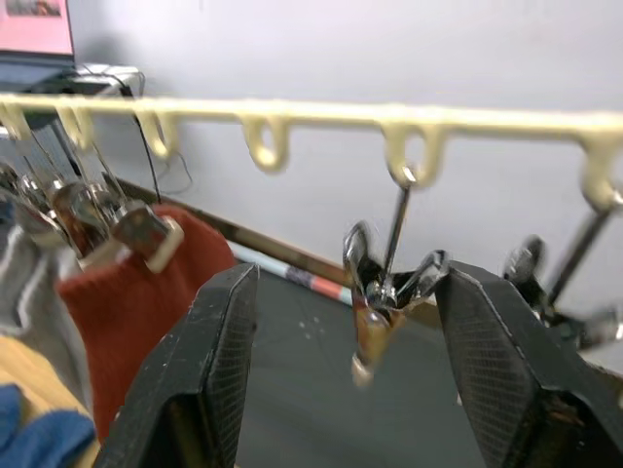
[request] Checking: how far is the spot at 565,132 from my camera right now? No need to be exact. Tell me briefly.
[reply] I'd say 90 millimetres.
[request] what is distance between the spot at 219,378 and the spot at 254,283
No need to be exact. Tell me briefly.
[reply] Just about 34 millimetres.
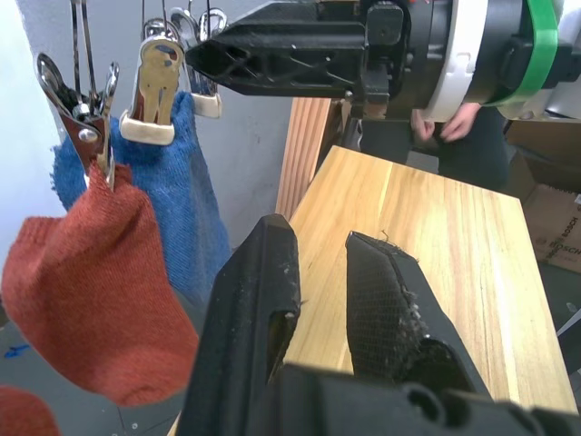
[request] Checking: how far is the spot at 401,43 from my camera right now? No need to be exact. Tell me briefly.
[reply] I'd say 124 millimetres.
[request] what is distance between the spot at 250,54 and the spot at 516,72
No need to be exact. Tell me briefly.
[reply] Just about 97 millimetres.
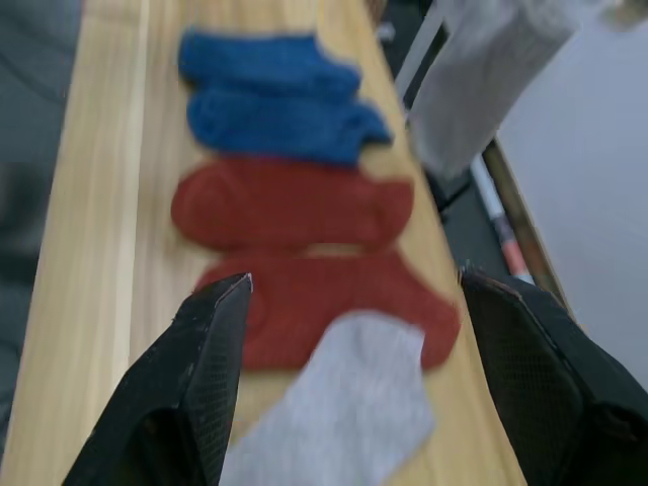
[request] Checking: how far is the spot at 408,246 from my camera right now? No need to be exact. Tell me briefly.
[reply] I'd say 319 millimetres.
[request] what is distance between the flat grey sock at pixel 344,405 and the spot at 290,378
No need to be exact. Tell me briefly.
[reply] Just about 37 millimetres.
